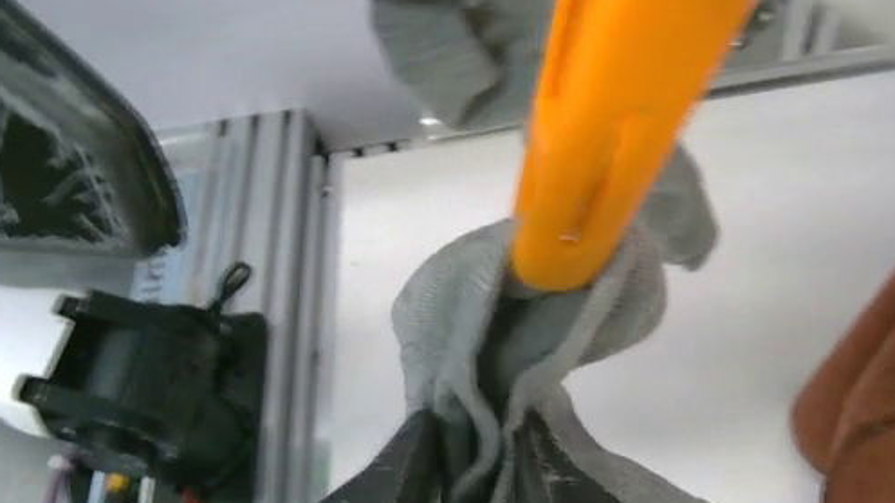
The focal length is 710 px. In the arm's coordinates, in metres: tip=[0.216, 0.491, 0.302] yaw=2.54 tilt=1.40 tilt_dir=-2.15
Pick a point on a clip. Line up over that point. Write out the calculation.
Clip: pixel (612, 130)
Where the gripper would land: (476, 428)
Error right in the image ≈ 0.028 m
Error up in the image ≈ 0.009 m
Image right, in the arm's axes = (cos(yaw), sin(yaw)) = (cos(2.54), sin(2.54)) = (-0.824, 0.566)
Image up, in the arm's axes = (-sin(yaw), cos(yaw)) = (-0.566, -0.824)
Move = error right × image right + error up × image up = 0.028 × (-0.824, 0.566) + 0.009 × (-0.566, -0.824) = (-0.028, 0.008) m
New position = tip + move = (0.216, 0.491) + (-0.028, 0.008) = (0.188, 0.499) m
Distance to move = √((-0.028)² + 0.008²) = 0.029 m
Lined up to begin with (within 0.02 m)? 0.029 ≥ 0.02, so no
